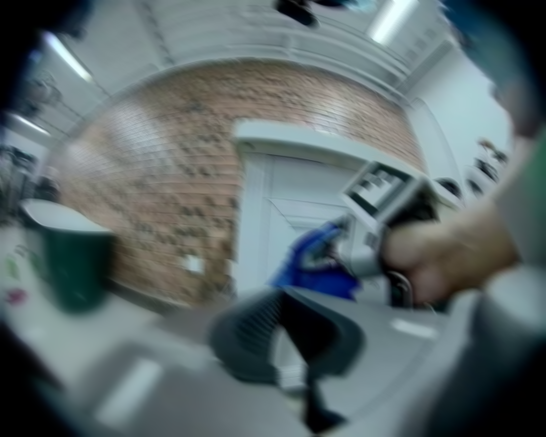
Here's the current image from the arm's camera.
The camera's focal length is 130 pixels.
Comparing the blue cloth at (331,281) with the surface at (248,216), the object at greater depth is the surface at (248,216).
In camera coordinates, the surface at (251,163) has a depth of 23.7 cm.
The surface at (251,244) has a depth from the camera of 22.2 cm.
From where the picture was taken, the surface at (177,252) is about 62.4 cm away.
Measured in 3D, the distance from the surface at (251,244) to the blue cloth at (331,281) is 14.1 cm.
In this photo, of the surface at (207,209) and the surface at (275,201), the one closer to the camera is the surface at (275,201).
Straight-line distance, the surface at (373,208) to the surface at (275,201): 16.4 cm.
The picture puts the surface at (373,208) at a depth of 9.7 cm.
